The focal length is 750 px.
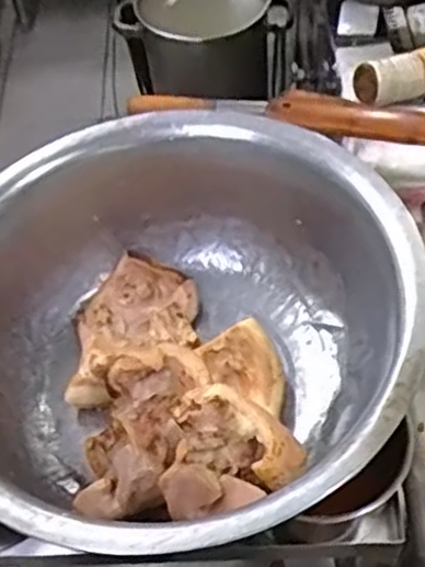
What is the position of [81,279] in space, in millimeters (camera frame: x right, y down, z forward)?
(-119, -3, 691)

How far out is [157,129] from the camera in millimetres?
649

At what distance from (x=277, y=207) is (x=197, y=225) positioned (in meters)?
0.079

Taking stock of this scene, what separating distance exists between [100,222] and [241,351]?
193 mm

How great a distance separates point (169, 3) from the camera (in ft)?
4.888

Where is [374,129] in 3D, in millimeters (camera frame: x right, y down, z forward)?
(150, -140, 711)

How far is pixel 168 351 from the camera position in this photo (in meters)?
0.573

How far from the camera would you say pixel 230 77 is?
156.8 cm

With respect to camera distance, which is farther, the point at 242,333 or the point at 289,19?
the point at 289,19

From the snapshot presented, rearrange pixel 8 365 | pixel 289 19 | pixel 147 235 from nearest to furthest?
pixel 8 365 < pixel 147 235 < pixel 289 19

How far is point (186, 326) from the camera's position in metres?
0.640

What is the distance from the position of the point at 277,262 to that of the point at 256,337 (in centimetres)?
10.5

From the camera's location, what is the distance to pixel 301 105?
739 mm

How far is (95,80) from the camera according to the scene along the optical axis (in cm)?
210.6

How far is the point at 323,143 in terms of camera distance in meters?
0.625

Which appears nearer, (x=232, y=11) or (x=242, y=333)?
(x=242, y=333)

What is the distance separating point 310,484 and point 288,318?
24.6cm

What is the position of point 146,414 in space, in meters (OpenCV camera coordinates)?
(-0.052, 0.102, 0.580)

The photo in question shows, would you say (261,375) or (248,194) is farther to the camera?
(248,194)

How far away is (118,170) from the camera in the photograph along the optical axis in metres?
0.671

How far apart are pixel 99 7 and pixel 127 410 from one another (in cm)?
209.9

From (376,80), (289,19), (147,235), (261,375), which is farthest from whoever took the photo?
(289,19)

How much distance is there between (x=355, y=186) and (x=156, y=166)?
0.626 feet
